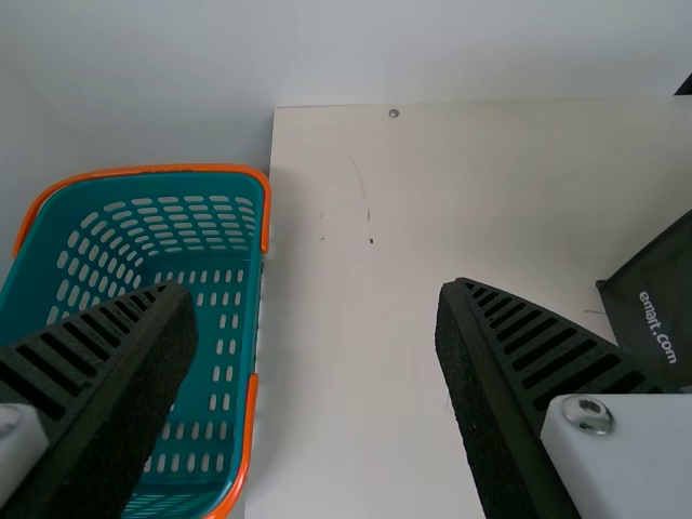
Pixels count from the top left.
Prompt: depth check: pixel (183, 389) beyond pixel (601, 355)?
Response: yes

Prompt: How far from pixel (601, 355) is pixel (427, 173)?
Response: 48.0cm

Prompt: How far is pixel (210, 36) away from pixel (319, 487)?
Response: 51.0cm

Prompt: I want to know how far pixel (210, 36) is from the camera.
Response: 50.6cm

